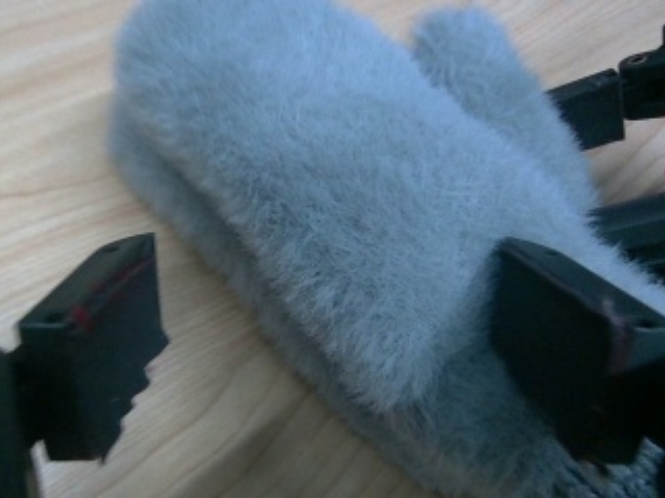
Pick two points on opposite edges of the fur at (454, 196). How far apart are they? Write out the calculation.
True size: about 9.9 cm
Endpoints: (281, 354), (553, 108)
Apparent size = sqrt((553 - 281)^2 + (354 - 108)^2) = 367 px
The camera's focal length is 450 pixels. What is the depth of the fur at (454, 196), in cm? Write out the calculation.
Distance = focal length * true size / apparent size = 450 * 9.9 / 367 = 12.1 cm
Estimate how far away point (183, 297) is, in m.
0.140
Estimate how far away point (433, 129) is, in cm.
11.4
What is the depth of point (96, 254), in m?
0.091
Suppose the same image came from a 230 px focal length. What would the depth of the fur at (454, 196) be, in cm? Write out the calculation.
Distance = focal length * true size / apparent size = 230 * 9.9 / 367 = 6.2 cm
